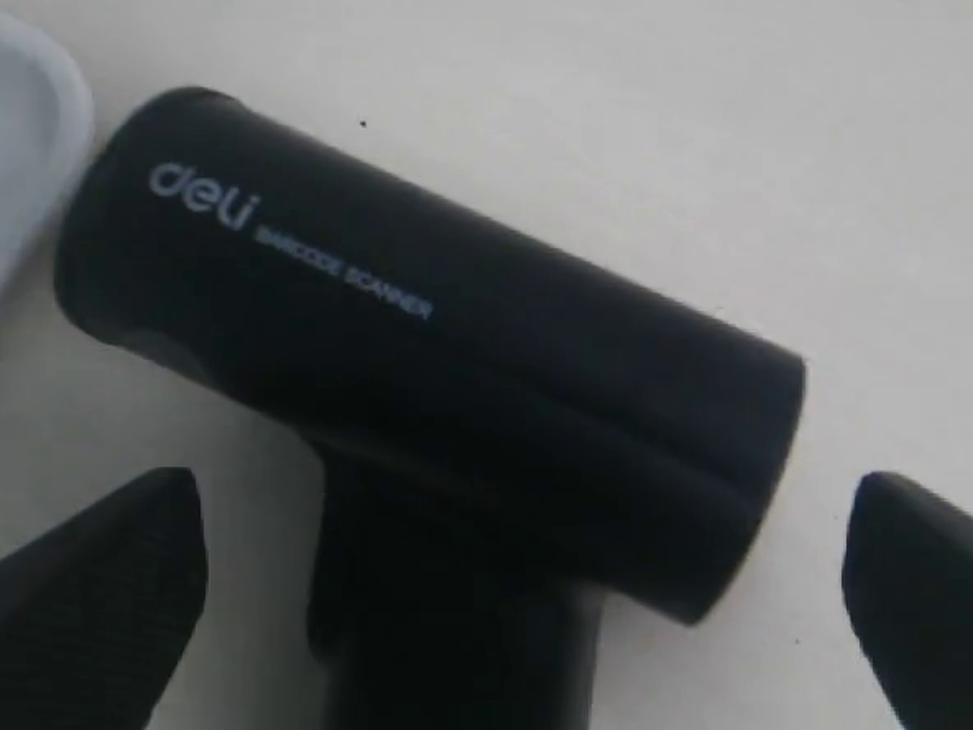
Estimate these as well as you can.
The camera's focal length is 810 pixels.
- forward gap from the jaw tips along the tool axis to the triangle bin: triangle bin not visible
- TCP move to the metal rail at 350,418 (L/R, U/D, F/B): not visible
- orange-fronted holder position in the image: can't see any orange-fronted holder
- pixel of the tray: 25,120
